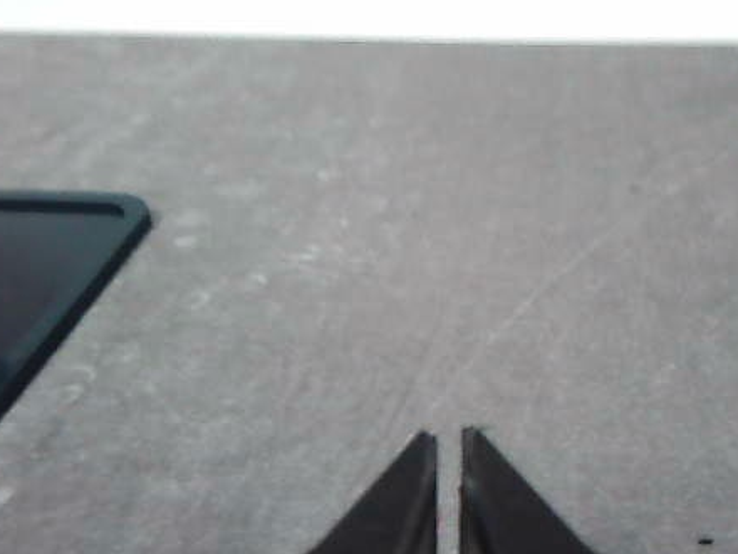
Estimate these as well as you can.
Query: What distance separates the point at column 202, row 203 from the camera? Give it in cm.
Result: 45.0 cm
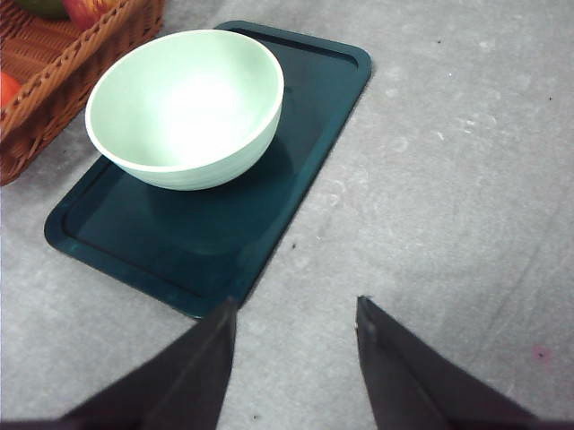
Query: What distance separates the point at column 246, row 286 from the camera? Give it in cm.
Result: 25.7 cm
